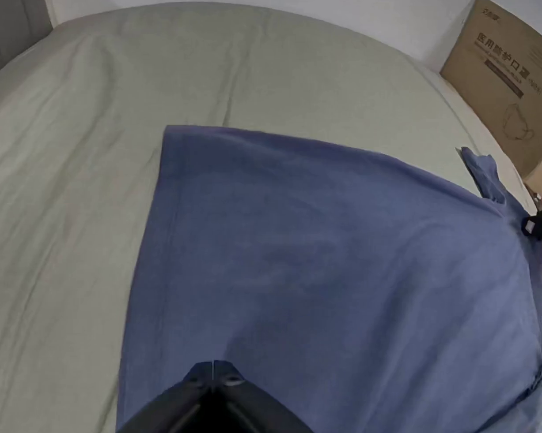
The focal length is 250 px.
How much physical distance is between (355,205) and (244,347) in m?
0.145

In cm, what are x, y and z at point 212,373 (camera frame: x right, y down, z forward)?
(-2.1, 6.2, 8.4)

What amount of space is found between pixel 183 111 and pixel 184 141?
0.048 m

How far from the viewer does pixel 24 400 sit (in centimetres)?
6.8

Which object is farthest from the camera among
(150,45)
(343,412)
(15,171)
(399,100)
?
(399,100)

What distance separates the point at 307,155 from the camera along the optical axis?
228mm

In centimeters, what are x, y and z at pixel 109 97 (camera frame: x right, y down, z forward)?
(-16.9, -14.5, 22.6)

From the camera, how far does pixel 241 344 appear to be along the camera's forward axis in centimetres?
12.8

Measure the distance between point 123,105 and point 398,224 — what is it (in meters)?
0.291

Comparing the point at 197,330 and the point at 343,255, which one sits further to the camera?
the point at 343,255

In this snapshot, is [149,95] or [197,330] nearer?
[197,330]

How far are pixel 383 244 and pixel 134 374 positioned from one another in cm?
20.0

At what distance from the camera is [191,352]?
11.8cm

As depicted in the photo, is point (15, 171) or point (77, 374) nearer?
point (77, 374)

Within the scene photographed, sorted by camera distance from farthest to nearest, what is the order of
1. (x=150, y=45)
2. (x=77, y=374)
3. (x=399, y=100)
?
(x=399, y=100), (x=150, y=45), (x=77, y=374)

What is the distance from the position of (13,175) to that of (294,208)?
25.5cm

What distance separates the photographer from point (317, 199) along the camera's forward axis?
20.1 centimetres

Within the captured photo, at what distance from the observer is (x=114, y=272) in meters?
0.130

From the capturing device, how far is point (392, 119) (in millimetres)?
331

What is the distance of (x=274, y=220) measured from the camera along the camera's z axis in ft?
0.589

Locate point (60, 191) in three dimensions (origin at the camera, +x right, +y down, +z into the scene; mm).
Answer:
(-161, -28, 150)

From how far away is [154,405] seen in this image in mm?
59

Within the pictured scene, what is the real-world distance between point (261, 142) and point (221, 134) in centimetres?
3.6
